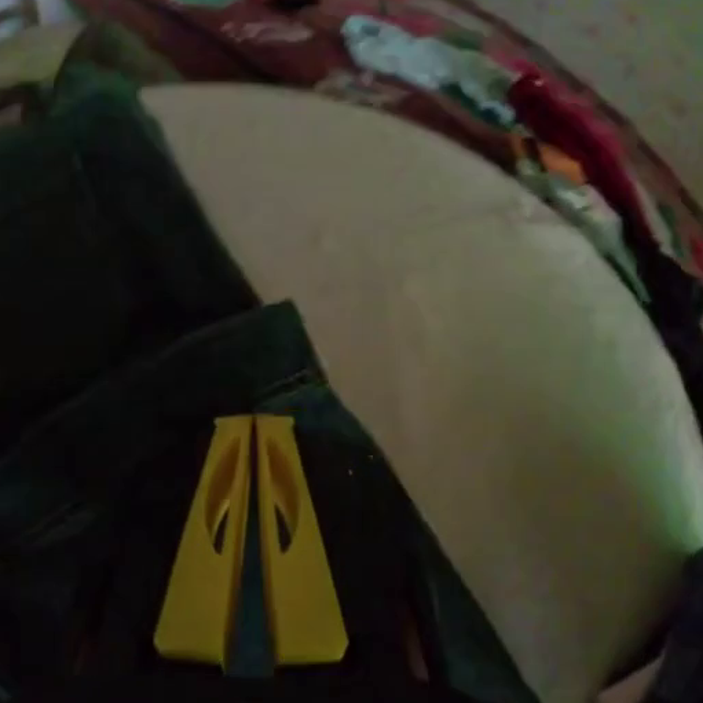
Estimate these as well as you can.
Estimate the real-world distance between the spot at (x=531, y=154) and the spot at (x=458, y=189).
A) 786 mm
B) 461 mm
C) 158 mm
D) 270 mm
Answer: D) 270 mm
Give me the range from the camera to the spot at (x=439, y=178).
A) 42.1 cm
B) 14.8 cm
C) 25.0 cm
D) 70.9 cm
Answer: A) 42.1 cm
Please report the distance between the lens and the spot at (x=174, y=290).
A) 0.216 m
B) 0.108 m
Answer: A) 0.216 m
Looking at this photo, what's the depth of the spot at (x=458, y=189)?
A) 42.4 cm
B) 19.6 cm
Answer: A) 42.4 cm
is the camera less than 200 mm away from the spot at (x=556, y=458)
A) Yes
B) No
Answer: B) No
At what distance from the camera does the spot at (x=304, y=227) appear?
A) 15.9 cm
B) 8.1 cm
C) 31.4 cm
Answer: C) 31.4 cm
